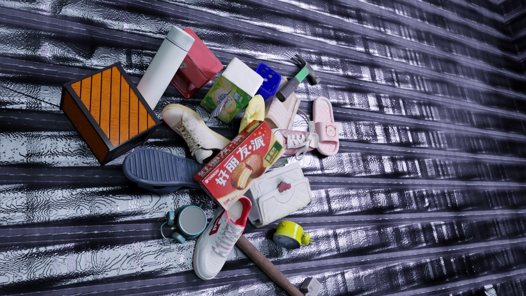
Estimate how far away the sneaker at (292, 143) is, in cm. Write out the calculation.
Opposite edges: (273, 133), (314, 123)
Physical size parallel to the image plane ≈ 12.9 cm
Size in the image = sqrt((314 - 273)^2 + (133 - 123)^2) = 42 px
Focal length ≈ 380 px
Distance = focal length * physical size / size in the image = 380 * 12.9 / 42 = 116.7 cm
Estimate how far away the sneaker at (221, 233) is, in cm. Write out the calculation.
Opposite edges: (244, 196), (197, 276)
Physical size parallel to the image plane ≈ 24.1 cm
Size in the image = sqrt((244 - 197)^2 + (276 - 196)^2) = 93 px
Distance = focal length * physical size / size in the image = 380 * 24.1 / 93 = 98.5 cm
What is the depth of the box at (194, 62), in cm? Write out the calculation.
Opposite edges: (183, 29), (220, 71)
Physical size parallel to the image plane ≈ 16.0 cm
Size in the image = sqrt((220 - 183)^2 + (71 - 29)^2) = 56 px
Distance = focal length * physical size / size in the image = 380 * 16.0 / 56 = 108.6 cm
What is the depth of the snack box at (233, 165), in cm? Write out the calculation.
Opposite edges: (208, 195), (273, 133)
Physical size parallel to the image plane ≈ 23.8 cm
Size in the image = sqrt((273 - 208)^2 + (195 - 133)^2) = 90 px
Distance = focal length * physical size / size in the image = 380 * 23.8 / 90 = 100.5 cm
